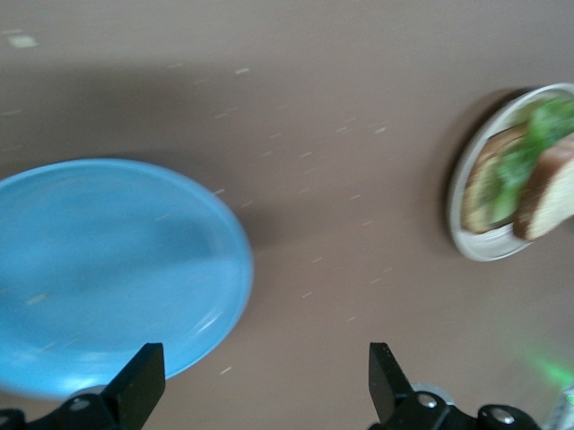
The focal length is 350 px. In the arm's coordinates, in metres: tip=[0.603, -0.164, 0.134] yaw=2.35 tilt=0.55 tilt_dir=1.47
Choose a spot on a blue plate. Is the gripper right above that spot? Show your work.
Blue plate: at (122, 255)
Going straight down, the gripper lands at: (217, 229)
Gap right in the image ≈ -0.070 m
Gap up in the image ≈ -0.011 m
Image right, in the arm's axes = (cos(yaw), sin(yaw)) = (cos(2.35), sin(2.35)) = (-0.703, 0.711)
Image up, in the arm's axes = (-sin(yaw), cos(yaw)) = (-0.711, -0.703)
Move = gap right · image right + gap up · image up = -0.070 · (-0.703, 0.711) + (-0.011) · (-0.711, -0.703) = (0.057, -0.042) m
New position = tip + move = (0.603, -0.164) + (0.057, -0.042) = (0.660, -0.206) m
Distance to move = √(0.057² + (-0.042)²) = 0.071 m
Lined up (within 0.02 m)? 0.071 ≥ 0.02, so no
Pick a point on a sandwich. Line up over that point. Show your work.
Sandwich: at (521, 178)
Going straight down, the gripper lands at: (217, 229)
Gap right in the image ≈ 0.283 m
Gap up in the image ≈ 0.006 m
Image right, in the arm's axes = (cos(yaw), sin(yaw)) = (cos(2.35), sin(2.35)) = (-0.703, 0.711)
Image up, in the arm's axes = (-sin(yaw), cos(yaw)) = (-0.711, -0.703)
Move = gap right · image right + gap up · image up = 0.283 · (-0.703, 0.711) + 0.006 · (-0.711, -0.703) = (-0.203, 0.197) m
New position = tip + move = (0.603, -0.164) + (-0.203, 0.197) = (0.400, 0.033) m
Distance to move = √((-0.203)² + 0.197²) = 0.283 m
Lined up already (within 0.02 m)? 0.283 ≥ 0.02, so no
